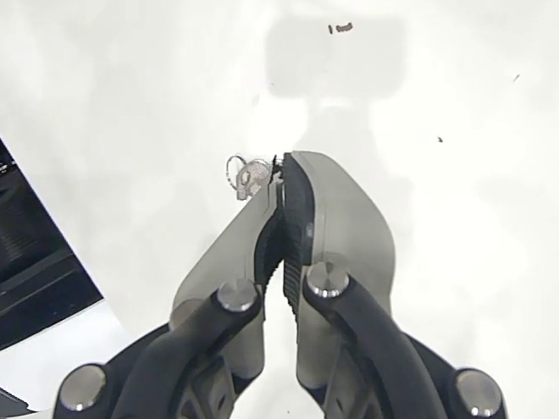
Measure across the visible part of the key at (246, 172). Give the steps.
True size ≈ 2.7 cm
Endpoints: (229, 183), (268, 161)
Size in the image = √((268 - 229)² + (183 - 161)²) = 45 px
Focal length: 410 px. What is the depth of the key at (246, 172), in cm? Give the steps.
Distance = focal length · true size / size in the image = 410 · 2.7 / 45 = 24.6 cm
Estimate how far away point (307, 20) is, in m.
0.21
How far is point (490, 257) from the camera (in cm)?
23.0
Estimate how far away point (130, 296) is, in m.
0.27
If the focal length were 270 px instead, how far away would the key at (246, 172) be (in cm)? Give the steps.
Distance = focal length · true size / size in the image = 270 · 2.7 / 45 = 16.2 cm
